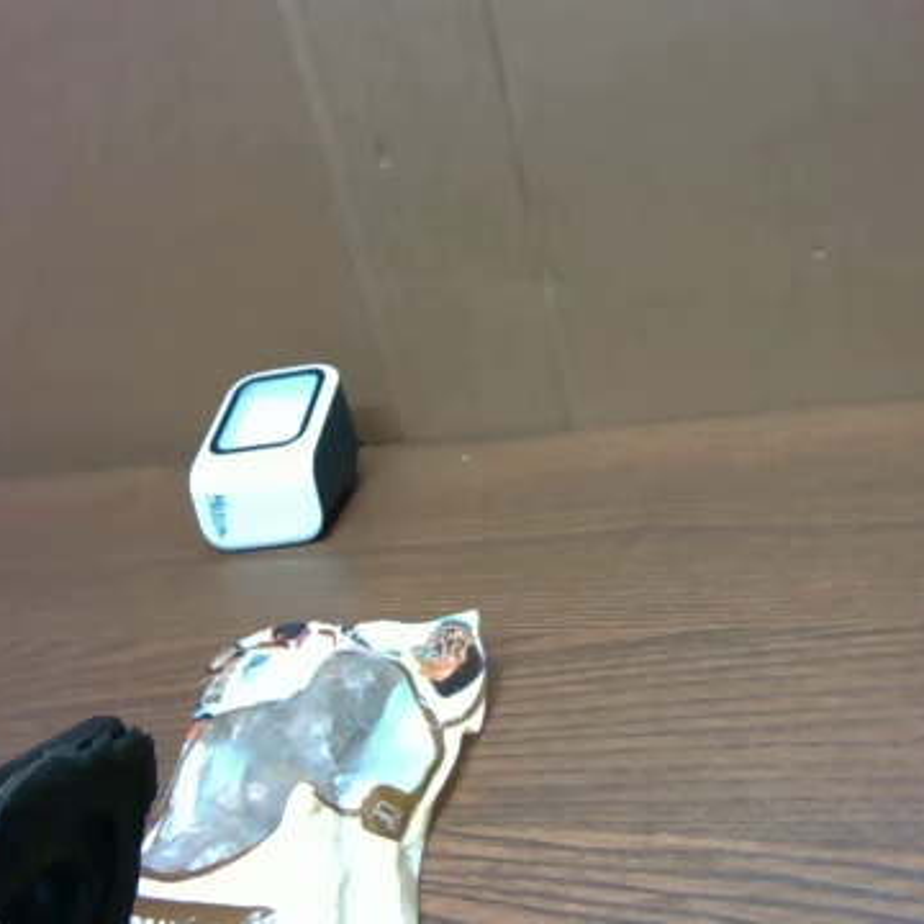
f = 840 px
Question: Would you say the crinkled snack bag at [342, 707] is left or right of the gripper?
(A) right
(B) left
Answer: (B) left

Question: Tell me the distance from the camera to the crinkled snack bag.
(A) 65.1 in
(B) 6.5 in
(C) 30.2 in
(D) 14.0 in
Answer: (D) 14.0 in

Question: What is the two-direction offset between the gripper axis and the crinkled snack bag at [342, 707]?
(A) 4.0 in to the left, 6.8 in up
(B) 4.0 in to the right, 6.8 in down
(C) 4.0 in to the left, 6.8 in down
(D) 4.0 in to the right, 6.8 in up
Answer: (C) 4.0 in to the left, 6.8 in down

